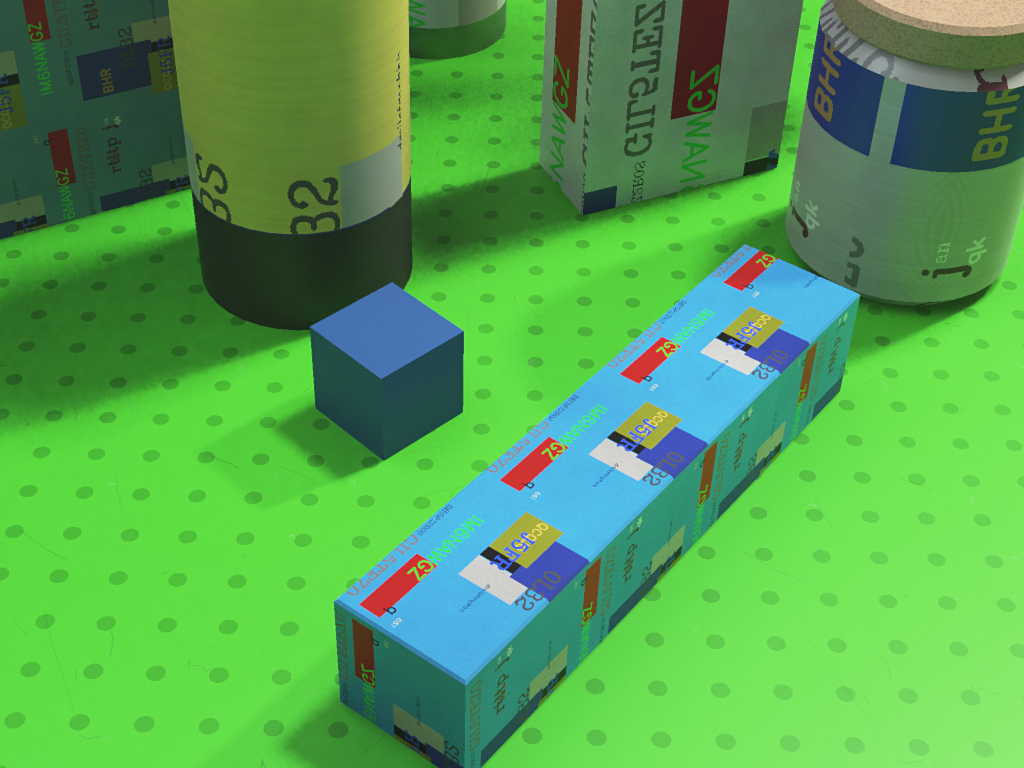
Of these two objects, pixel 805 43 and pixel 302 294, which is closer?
pixel 302 294

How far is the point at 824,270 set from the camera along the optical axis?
1.902 feet

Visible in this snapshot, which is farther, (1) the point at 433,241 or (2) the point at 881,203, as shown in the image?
(1) the point at 433,241

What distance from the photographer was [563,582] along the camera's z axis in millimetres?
418

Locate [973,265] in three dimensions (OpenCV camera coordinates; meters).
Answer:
(0.161, -0.041, 0.566)

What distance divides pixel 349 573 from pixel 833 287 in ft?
0.584

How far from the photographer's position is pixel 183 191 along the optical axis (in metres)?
0.622

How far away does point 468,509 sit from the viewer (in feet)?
1.434

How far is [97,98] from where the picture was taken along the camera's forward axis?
0.580 m

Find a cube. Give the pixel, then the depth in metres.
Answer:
(388, 370), 0.492 metres

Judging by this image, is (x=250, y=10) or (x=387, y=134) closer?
(x=250, y=10)

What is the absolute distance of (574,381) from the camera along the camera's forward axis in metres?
0.543

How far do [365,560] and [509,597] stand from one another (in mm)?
78

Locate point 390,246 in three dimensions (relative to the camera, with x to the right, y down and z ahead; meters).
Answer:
(-0.042, -0.047, 0.558)

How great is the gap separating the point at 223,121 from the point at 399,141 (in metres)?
0.060

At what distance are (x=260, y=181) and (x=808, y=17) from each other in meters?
0.325

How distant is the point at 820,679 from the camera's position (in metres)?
0.450

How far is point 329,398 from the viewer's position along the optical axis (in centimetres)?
51.9
